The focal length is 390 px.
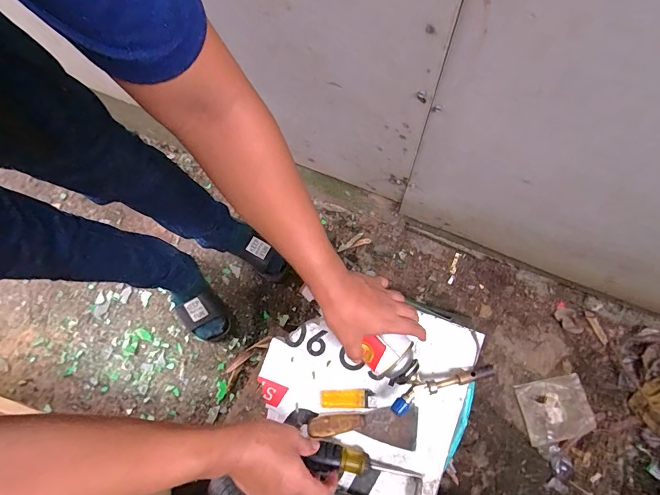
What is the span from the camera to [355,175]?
81.2 cm

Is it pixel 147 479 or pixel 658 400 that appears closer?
pixel 147 479

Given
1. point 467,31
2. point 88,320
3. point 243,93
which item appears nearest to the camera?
point 243,93

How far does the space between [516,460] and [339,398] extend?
2.082 feet

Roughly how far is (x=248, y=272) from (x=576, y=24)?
3.063ft

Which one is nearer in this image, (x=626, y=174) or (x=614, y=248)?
(x=626, y=174)

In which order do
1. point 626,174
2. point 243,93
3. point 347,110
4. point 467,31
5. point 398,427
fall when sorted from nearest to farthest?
point 243,93 → point 467,31 → point 626,174 → point 398,427 → point 347,110

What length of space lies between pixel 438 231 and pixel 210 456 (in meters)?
0.695

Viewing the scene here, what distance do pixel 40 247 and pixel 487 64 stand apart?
715 mm

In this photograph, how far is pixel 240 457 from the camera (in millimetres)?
416

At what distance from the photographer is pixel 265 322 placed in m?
1.070

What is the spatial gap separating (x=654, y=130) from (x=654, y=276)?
390mm

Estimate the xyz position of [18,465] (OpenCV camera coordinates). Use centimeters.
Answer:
(-22.3, 15.7, 29.6)

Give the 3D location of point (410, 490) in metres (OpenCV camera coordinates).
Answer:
(0.109, 0.326, 0.510)

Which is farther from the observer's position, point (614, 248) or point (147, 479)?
point (614, 248)

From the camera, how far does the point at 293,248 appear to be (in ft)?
1.320

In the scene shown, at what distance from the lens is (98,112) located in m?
0.619

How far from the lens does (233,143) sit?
335 mm

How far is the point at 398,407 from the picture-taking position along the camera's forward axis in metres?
0.491

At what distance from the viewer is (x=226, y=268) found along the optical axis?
1106mm

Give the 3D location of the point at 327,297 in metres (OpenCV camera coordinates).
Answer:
(-0.001, 0.055, 0.430)

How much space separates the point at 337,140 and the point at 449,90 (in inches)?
10.66

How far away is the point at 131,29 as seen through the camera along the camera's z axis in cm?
25.1
